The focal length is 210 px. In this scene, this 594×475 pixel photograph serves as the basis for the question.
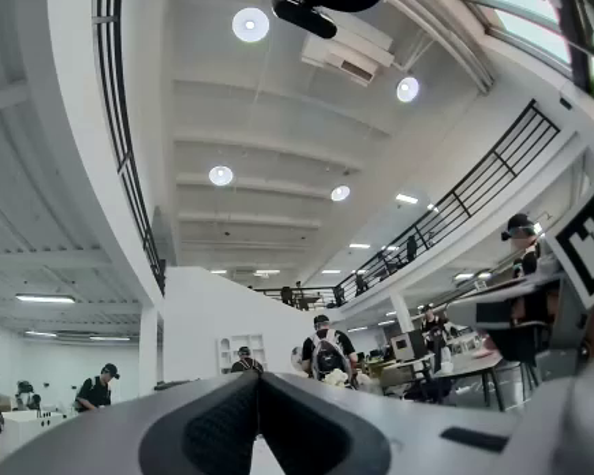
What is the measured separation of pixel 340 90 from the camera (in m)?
4.714

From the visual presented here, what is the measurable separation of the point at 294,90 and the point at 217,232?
5.604 metres

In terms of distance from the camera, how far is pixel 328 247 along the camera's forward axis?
9492 millimetres

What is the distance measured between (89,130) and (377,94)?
604.0cm

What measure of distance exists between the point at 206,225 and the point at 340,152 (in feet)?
17.406

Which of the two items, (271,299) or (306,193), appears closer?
(271,299)

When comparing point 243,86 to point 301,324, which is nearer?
point 243,86

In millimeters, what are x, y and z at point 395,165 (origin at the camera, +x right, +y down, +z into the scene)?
(3183, -2340, 6533)

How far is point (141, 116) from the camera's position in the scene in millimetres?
2850

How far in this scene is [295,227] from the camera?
8.768 m

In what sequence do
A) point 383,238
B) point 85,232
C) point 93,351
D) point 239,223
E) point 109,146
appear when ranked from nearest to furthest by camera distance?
point 109,146 < point 85,232 < point 93,351 < point 239,223 < point 383,238

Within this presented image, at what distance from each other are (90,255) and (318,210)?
7.496 metres

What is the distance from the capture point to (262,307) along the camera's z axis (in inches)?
188.24

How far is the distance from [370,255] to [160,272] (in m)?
9.834

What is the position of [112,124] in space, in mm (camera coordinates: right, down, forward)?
(-1805, -1266, 1525)

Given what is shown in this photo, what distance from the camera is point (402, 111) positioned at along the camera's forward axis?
5.374 meters

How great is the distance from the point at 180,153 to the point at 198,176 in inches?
35.84

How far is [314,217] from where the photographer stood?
8643 mm

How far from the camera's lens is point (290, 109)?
4.962 metres

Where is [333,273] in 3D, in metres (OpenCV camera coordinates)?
(2.108, 2.005, 11.617)

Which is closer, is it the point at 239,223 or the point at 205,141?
the point at 205,141

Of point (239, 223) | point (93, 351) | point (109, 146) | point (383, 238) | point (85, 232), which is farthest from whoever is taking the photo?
point (383, 238)

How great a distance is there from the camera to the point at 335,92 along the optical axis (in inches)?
185.77
